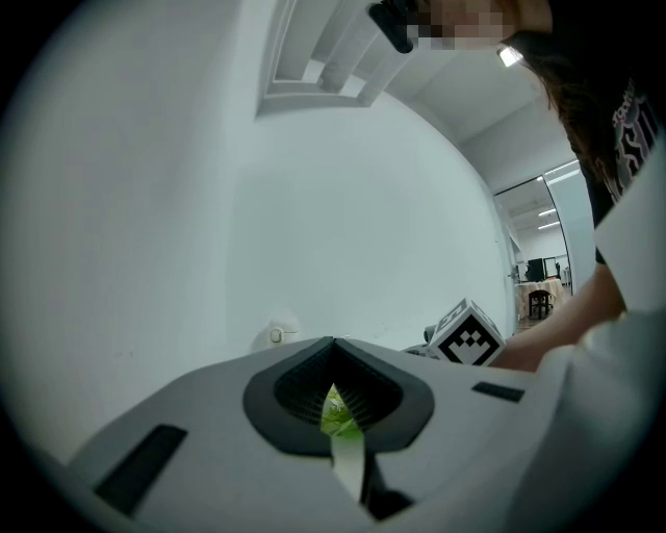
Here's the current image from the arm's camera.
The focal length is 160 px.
Prompt: Given the surface at (265,238) and the surface at (347,260), return the one closer to the camera. Reply in plain English.
Response: The surface at (265,238) sits closer.

Prompt: Check if the surface at (212,281) is closer to camera than the surface at (339,160). Return a boolean.
Response: True

Prompt: the depth at the surface at (477,244) (millimeters)? Reply in plain English.
Response: It's roughly 927 millimeters from the lens.

